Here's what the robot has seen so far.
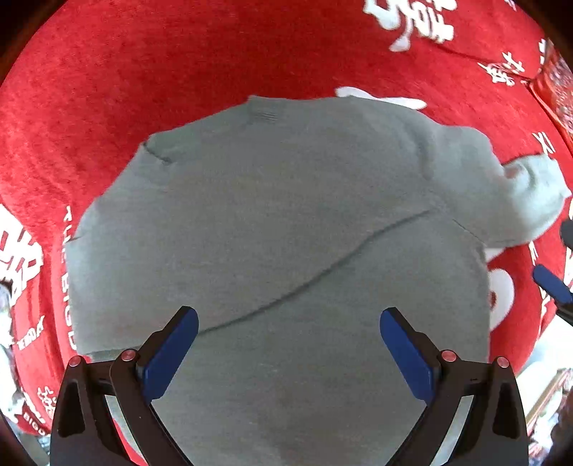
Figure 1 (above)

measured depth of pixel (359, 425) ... 0.134 m
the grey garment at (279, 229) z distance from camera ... 0.173 m
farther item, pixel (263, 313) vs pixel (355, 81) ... pixel (355, 81)
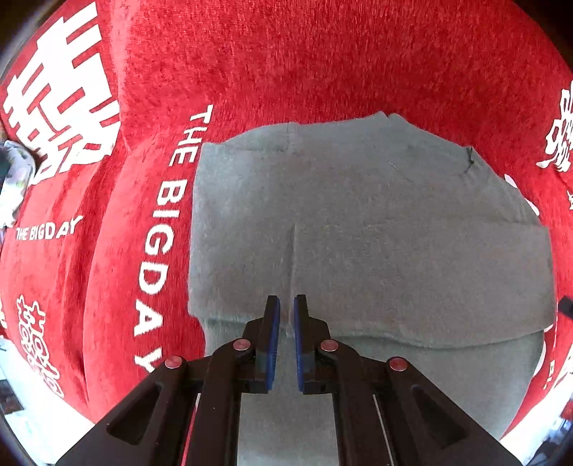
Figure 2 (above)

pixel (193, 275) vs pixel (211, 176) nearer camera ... pixel (193, 275)
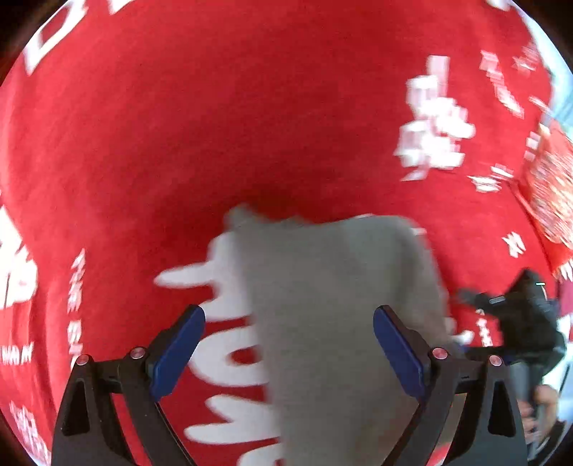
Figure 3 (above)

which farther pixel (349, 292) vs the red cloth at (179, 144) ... pixel (349, 292)
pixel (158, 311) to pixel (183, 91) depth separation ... 0.082 m
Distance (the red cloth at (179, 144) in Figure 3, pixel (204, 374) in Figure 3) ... 0.222 m
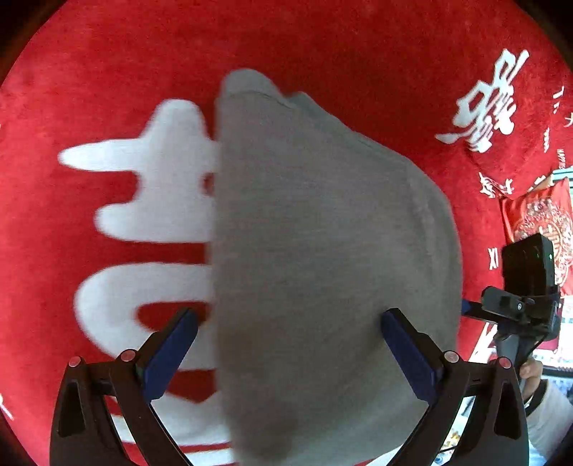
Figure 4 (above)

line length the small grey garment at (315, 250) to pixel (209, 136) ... 0.100 m
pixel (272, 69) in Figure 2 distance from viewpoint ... 0.166 m
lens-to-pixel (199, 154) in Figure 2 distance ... 0.206 m
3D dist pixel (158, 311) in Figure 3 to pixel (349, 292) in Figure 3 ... 0.215 m
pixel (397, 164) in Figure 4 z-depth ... 0.157 m
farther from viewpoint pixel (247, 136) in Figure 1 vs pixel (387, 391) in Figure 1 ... pixel (247, 136) in Figure 1
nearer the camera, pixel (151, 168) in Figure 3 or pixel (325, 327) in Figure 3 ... pixel (151, 168) in Figure 3
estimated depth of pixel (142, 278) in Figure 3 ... 0.228 m
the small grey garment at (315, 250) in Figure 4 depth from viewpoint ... 0.122 m
